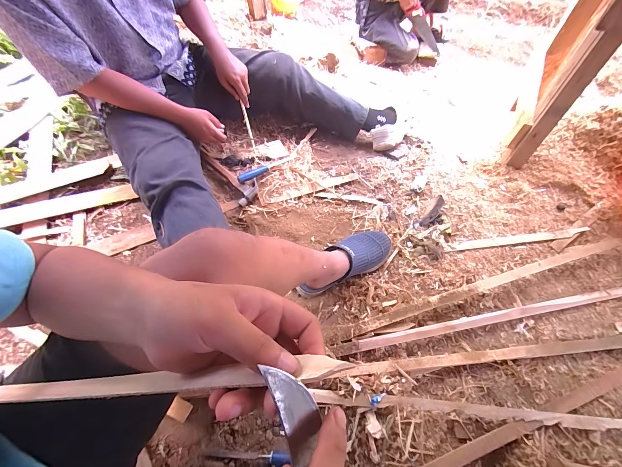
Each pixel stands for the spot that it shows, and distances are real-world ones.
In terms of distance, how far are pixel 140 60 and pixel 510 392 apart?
1.212m

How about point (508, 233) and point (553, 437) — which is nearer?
point (553, 437)

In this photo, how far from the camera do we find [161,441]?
531mm

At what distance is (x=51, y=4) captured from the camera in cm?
65.1

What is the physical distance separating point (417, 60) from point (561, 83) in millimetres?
1657

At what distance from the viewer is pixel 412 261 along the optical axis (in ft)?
2.484

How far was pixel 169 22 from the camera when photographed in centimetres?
86.4

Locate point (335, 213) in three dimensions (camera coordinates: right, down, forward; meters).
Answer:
(0.072, -0.060, 0.854)

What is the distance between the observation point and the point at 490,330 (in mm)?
652

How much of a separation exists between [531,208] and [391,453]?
75.3 cm

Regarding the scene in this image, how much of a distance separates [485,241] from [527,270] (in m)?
0.120

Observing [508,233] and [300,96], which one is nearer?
[508,233]

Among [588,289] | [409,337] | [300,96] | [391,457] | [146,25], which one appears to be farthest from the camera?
[300,96]

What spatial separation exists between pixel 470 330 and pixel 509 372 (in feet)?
0.333

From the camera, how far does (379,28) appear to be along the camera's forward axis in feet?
6.504

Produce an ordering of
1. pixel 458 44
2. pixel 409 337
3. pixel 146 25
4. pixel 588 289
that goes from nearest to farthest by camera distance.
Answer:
pixel 409 337
pixel 588 289
pixel 146 25
pixel 458 44

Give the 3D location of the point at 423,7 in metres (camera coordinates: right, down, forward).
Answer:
(0.809, -1.616, 2.053)

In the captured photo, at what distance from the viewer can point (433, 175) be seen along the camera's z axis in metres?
0.946

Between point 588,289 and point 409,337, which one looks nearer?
point 409,337

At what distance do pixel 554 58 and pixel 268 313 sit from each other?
148.6cm

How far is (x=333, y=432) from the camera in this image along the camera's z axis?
0.161 m

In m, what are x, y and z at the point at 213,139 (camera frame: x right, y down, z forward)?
(-0.314, -0.304, 0.925)

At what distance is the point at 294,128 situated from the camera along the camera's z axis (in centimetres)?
112.6
